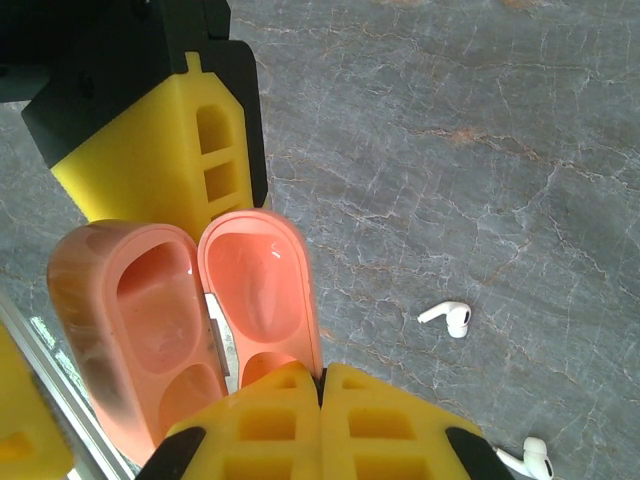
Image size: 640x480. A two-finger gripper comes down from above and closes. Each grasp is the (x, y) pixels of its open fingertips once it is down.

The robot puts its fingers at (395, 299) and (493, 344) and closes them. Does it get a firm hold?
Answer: Yes

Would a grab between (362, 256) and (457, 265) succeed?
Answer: No

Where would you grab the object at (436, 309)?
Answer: [[437, 361], [471, 273]]

